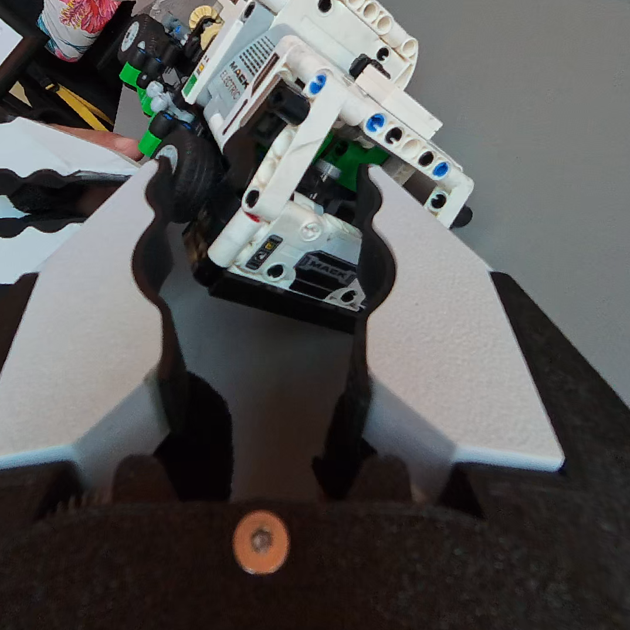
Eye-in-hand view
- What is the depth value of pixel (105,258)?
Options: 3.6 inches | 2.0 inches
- 3.6 inches
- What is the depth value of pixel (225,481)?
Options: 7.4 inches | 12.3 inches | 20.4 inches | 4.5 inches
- 7.4 inches
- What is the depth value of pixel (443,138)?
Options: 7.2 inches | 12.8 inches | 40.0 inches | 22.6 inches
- 7.2 inches
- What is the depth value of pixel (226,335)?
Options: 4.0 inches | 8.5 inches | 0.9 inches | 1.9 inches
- 8.5 inches
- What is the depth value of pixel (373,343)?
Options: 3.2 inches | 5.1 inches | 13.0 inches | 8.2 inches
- 3.2 inches
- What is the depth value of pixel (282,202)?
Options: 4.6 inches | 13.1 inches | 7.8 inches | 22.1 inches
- 4.6 inches
